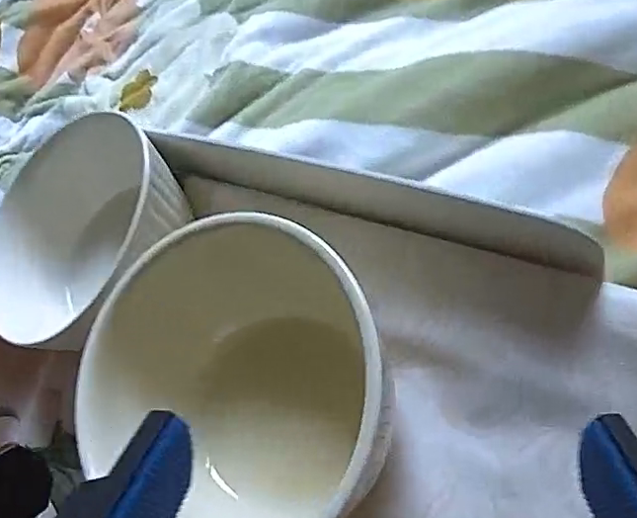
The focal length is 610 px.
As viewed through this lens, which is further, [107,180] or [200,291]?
[107,180]

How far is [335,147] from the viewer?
0.471 metres

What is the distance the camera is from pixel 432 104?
443 mm

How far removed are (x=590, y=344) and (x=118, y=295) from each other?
160 mm

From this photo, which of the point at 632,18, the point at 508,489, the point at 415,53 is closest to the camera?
the point at 508,489

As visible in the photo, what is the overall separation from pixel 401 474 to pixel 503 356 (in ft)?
0.175

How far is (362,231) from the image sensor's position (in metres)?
0.230

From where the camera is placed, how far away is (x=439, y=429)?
196 millimetres

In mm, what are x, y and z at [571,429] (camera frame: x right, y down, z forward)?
(79, 54, 175)

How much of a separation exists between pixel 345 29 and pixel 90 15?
46.6 centimetres

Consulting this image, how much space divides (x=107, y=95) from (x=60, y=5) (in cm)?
23.9

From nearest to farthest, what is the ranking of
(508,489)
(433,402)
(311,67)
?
1. (508,489)
2. (433,402)
3. (311,67)

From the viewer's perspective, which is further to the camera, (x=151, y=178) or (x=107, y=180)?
(x=107, y=180)

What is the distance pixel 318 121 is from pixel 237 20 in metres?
0.218

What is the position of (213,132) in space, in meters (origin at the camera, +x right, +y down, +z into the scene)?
(-0.100, -0.118, 0.560)

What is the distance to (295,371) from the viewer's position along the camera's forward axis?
0.717 feet

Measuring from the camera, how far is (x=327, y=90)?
51.3cm

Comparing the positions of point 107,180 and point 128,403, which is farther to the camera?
point 107,180

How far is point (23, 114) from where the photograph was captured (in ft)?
2.559

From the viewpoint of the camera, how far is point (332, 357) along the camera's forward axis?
0.211 meters

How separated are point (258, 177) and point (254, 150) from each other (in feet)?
0.057

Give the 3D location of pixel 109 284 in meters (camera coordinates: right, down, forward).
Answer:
(-0.078, 0.009, 0.217)

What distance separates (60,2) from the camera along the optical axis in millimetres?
801
